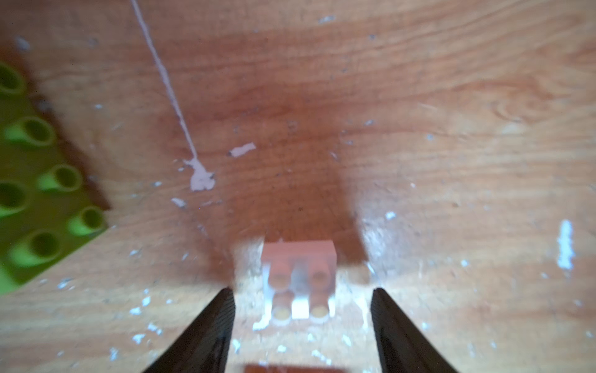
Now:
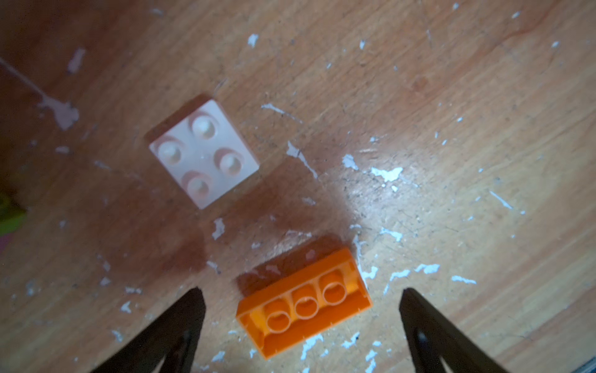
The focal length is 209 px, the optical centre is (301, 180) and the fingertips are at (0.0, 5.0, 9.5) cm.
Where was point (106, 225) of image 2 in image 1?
[171, 272]
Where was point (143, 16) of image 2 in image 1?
[319, 152]
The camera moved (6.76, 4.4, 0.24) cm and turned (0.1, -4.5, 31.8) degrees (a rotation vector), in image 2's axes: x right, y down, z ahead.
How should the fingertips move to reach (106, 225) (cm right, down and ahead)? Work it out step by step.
Same point in image 1: (171, 272)
Lens distortion: small
Without the rotation = (171, 272) rotated by (-0.1, 4.5, -31.8) degrees = (256, 318)
Parallax in x = 256 - 106 = 150 px
Pixels from centre = 256 - 301 = -45 px
Depth = (focal length * move right - pixels from centre * move ahead) / parallax = (209 * 6.76 - (-45) * 0.24) / 150 = (1412.84 - (-10.8)) / 150 = 1423.64 / 150 = 9.5 cm
Right of the camera ~ -8.9 cm
Down from the camera ~ 1.9 cm
Offset = (right, down, depth) - fingertips = (-8.9, 1.9, 9.5) - (0.0, 5.0, 9.5) = (-8.9, -3.1, 0.0) cm
Would the fingertips close on that exact spot? no
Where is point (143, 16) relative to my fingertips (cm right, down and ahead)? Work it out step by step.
Same point in image 1: (319, 152)
Lens distortion: small
Without the rotation = (319, 152) rotated by (-0.1, 4.5, -31.8) degrees = (317, 142)
Parallax in x = 317 - 143 = 174 px
Pixels from centre = 317 - 301 = 16 px
Depth = (focal length * move right - pixels from centre * move ahead) / parallax = (209 * 6.76 - 16 * 0.24) / 174 = (1412.84 - 3.84) / 174 = 1409 / 174 = 8.1 cm
Right of the camera ~ -6.2 cm
Down from the camera ~ -6.0 cm
Offset = (right, down, depth) - fingertips = (-6.2, -6.0, 8.1) - (0.0, 5.0, 9.5) = (-6.2, -11.0, -1.4) cm
Would the fingertips close on that exact spot? no
